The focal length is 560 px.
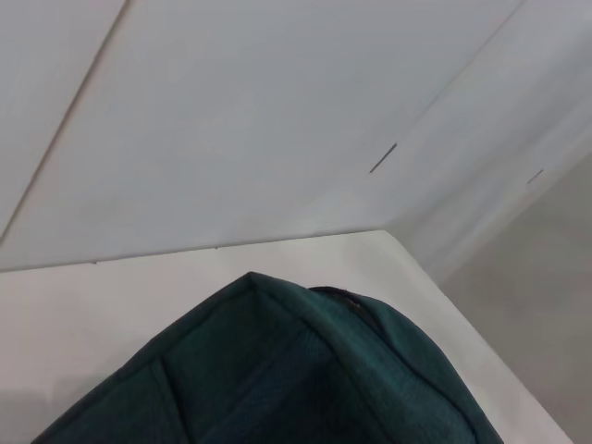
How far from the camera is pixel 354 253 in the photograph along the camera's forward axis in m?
0.718

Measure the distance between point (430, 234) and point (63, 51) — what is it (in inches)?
35.29

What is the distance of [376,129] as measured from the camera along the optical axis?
1.760ft

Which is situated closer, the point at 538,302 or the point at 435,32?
the point at 435,32

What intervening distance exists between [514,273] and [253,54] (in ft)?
4.771

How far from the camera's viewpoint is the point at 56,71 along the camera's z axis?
0.881 feet

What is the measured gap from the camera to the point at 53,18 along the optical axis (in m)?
0.245

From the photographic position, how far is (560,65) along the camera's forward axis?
2.351 ft

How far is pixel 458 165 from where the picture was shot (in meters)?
0.806

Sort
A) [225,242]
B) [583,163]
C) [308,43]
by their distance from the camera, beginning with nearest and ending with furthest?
[308,43], [225,242], [583,163]

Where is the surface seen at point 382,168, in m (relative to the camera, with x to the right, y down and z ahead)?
(0.104, -0.063, 0.634)

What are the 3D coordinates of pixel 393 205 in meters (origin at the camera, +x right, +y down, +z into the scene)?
(0.143, -0.026, 0.777)

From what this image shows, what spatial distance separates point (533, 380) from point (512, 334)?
0.489 feet

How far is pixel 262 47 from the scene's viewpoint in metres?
0.342

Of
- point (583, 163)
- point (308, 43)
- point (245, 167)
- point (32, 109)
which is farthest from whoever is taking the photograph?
point (583, 163)

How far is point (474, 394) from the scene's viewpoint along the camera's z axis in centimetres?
66.3

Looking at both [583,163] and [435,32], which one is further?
[583,163]

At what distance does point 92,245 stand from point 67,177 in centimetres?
8.6

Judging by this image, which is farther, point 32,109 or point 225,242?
point 225,242

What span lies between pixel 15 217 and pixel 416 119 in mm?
394

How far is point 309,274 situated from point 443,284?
1198 millimetres

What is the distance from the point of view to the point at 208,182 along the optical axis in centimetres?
43.1

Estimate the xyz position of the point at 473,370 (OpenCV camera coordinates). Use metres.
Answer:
(0.228, 0.182, 0.708)
